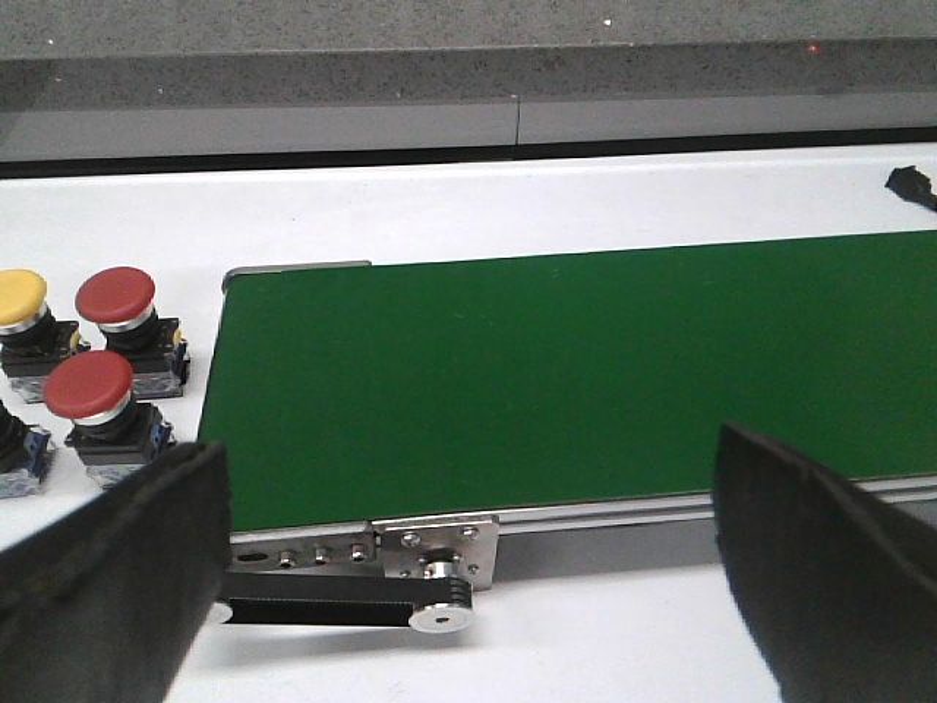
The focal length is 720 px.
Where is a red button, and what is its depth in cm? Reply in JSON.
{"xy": [119, 293], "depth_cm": 36.7}
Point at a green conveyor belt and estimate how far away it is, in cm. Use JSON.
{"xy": [417, 388], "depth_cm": 33.4}
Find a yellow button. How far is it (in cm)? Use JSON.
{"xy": [21, 286], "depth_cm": 36.9}
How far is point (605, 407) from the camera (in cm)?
32.6
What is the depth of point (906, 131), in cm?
58.8
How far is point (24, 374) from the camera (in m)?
0.391
